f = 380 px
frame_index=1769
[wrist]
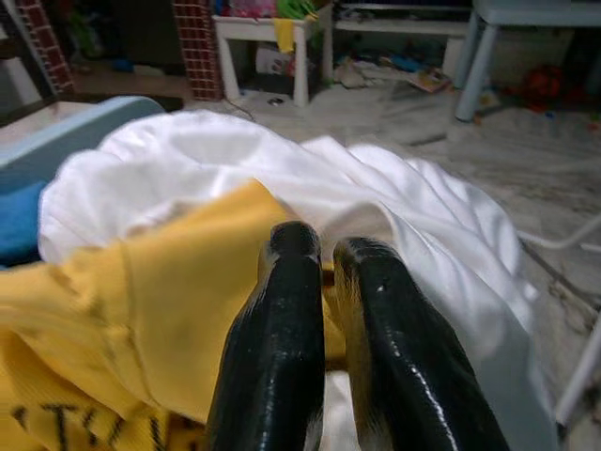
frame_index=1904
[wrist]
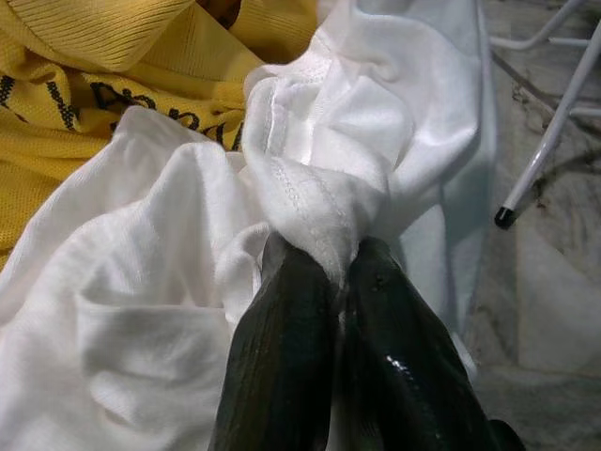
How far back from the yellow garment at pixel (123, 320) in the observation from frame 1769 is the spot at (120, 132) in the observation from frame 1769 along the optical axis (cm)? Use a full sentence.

Relative to the camera, the spot at (120, 132) in the observation from frame 1769 is deeper than the yellow garment at pixel (123, 320) in the observation from frame 1769 by 14.3 cm.

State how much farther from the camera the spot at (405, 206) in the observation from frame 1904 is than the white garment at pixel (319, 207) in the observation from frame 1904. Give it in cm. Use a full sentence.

Behind the white garment at pixel (319, 207) in the observation from frame 1904, at a greater camera distance, sits the spot at (405, 206) in the observation from frame 1904, by 3.1 cm.

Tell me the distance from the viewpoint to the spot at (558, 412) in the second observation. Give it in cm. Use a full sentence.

Looking through the camera, the spot at (558, 412) in the second observation is about 62.0 cm away.

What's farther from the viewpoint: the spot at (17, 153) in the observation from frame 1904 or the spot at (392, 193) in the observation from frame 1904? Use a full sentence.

Of the spot at (17, 153) in the observation from frame 1904 and the spot at (392, 193) in the observation from frame 1904, the one farther from the camera is the spot at (17, 153) in the observation from frame 1904.

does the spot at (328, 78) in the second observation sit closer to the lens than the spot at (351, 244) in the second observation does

No.

